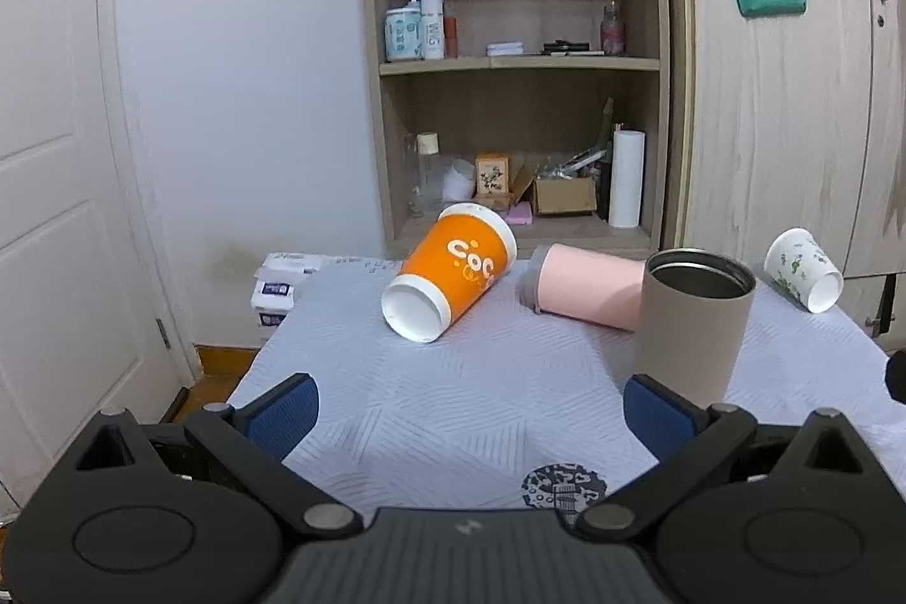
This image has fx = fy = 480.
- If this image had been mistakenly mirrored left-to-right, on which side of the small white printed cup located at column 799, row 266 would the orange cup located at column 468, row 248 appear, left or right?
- Right.
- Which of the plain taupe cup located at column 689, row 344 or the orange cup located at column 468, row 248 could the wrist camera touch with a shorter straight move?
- The plain taupe cup.
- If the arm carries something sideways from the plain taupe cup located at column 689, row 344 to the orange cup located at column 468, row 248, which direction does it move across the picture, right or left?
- Left.
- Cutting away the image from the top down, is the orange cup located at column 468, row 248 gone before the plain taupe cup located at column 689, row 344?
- Yes.
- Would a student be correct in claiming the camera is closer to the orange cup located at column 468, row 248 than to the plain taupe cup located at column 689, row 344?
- No.
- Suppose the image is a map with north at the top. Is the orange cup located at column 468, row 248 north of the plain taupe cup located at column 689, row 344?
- Yes.
